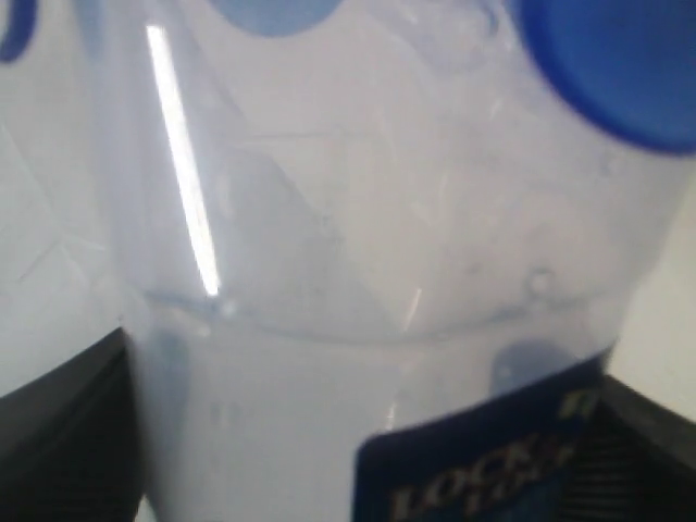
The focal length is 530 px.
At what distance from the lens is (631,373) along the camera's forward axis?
280 mm

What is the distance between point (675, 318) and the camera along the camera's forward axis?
0.227m

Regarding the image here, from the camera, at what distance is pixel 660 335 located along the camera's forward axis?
24.2 centimetres

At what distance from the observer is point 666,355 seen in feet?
0.814

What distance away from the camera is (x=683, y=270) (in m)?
0.207

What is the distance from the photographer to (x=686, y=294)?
0.213 metres

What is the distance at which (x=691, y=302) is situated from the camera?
0.214m
